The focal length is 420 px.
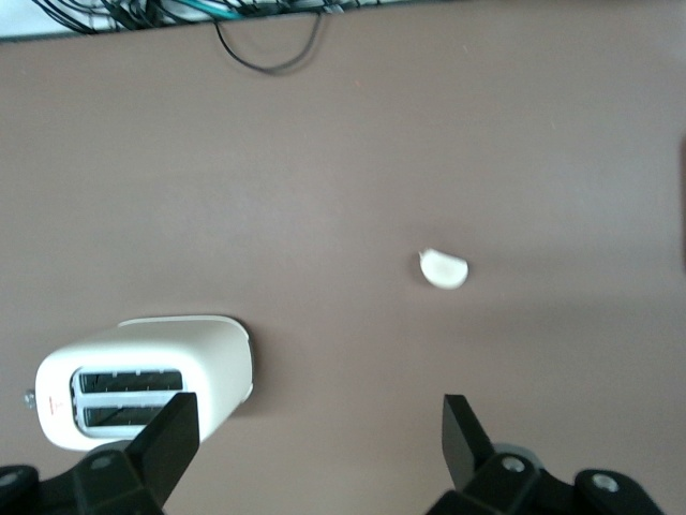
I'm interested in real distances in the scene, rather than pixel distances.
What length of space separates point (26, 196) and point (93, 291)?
0.18m

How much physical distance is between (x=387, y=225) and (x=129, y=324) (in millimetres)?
413

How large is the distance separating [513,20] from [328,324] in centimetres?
50.0

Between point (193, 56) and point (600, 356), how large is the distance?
735 mm

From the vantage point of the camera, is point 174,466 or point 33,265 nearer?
point 174,466

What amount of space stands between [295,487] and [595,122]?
0.69 meters

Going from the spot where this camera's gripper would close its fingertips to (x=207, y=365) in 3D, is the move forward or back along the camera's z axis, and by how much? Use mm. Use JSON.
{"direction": "forward", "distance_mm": 329}

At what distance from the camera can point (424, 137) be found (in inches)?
23.18

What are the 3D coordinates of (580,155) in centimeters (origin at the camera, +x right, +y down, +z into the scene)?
(32.4, -14.8, 57.1)

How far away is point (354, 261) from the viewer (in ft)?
2.00

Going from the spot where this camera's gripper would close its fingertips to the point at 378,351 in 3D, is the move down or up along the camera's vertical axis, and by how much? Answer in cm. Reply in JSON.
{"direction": "down", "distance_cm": 6.9}

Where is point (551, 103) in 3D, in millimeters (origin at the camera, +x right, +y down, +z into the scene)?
(284, -219, 570)

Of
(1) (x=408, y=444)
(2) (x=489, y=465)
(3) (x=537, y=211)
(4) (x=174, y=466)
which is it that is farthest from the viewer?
(1) (x=408, y=444)

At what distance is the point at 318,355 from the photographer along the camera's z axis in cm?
62.3

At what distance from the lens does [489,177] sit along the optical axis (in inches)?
23.00

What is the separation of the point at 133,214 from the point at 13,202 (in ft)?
0.66

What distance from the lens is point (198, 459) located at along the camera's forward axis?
0.65m

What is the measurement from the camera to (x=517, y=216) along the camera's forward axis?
0.58 meters

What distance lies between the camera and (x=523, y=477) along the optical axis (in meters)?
0.10

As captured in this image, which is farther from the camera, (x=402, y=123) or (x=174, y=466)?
(x=402, y=123)

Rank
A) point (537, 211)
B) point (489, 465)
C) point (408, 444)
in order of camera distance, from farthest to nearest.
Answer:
point (408, 444) → point (537, 211) → point (489, 465)

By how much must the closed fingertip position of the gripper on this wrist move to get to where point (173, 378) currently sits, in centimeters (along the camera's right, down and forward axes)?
(-20.5, 8.2, 35.0)

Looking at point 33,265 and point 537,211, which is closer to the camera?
point 537,211

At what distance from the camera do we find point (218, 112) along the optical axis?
2.013 feet

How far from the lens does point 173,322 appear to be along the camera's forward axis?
0.61 m

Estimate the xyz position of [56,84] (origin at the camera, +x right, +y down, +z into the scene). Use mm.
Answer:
(-447, -274, 634)

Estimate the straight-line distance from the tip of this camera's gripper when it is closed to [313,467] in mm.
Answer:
535
